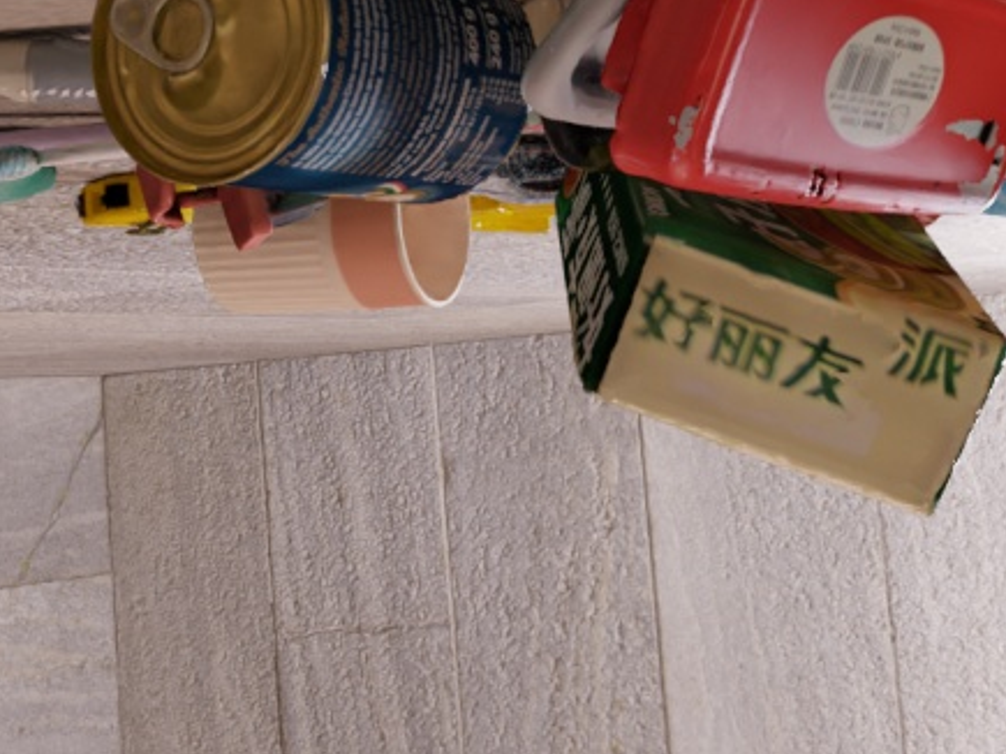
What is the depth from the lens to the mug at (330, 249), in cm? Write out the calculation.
Edge pixels: (194, 256), (470, 242)
Real span across the view ≈ 12.9 cm
Apparent span = √((470 − 194)² + (256 − 242)²) = 276 px
Focal length ≈ 2120 px
Distance from the camera = focal length × real span ÷ apparent span = 2120 × 12.9 ÷ 276 = 99.1 cm
